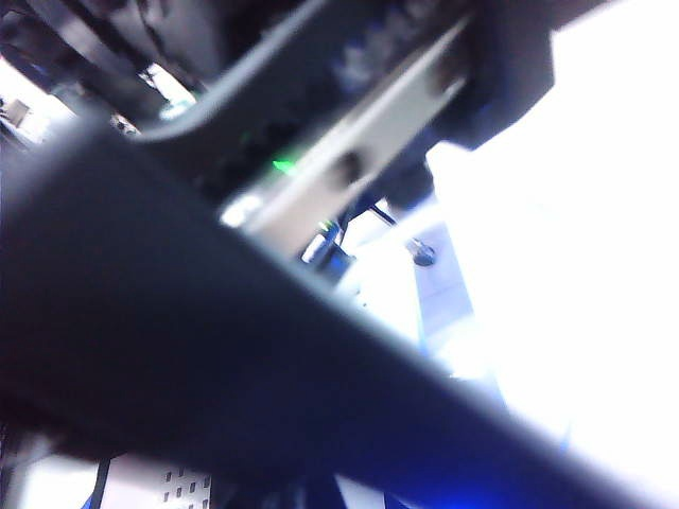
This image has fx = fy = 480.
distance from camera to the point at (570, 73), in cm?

The camera is 54.9 centimetres from the point at (570, 73).

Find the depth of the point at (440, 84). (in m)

Depth: 0.076 metres.

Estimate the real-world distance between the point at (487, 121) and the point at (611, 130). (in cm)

The distance is about 46.7 centimetres.

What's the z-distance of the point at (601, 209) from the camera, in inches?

About 17.3 inches.

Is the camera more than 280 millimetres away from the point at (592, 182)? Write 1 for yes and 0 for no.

1

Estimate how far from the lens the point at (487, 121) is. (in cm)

I'd estimate 8.5 centimetres.

